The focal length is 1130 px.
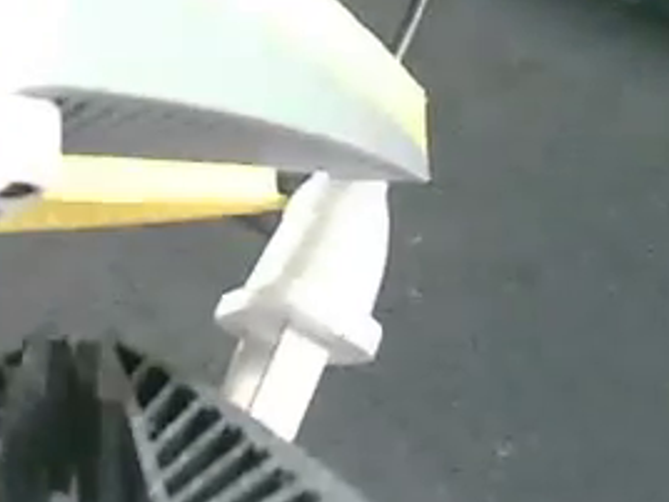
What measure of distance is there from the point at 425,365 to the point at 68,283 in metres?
0.110

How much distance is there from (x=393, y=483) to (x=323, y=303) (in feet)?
0.545

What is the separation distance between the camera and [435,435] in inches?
12.67

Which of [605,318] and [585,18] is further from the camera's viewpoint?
[585,18]

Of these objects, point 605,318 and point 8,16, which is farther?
point 605,318

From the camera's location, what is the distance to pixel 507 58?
47.6 cm

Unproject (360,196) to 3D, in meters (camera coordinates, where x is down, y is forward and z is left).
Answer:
(-0.007, 0.156, -0.004)

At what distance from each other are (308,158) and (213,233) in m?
0.239

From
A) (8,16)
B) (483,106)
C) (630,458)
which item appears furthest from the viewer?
(483,106)

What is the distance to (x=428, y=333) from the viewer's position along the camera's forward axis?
0.351 m

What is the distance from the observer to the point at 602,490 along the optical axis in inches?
12.47

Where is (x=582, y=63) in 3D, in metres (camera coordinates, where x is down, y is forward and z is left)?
(-0.077, 0.479, -0.100)

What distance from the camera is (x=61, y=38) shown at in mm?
97

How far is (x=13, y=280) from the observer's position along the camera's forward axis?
1.121 feet

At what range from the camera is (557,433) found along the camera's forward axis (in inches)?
12.96

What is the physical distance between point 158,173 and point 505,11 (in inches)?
14.87

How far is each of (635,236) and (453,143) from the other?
71 mm

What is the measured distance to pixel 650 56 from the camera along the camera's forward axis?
0.490m

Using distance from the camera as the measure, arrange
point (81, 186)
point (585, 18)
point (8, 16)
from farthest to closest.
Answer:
point (585, 18) > point (81, 186) > point (8, 16)

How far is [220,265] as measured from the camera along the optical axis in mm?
360

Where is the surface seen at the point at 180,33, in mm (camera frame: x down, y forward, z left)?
(-21, 107, 15)

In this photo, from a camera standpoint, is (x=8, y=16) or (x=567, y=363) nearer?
(x=8, y=16)

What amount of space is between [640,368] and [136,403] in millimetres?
262
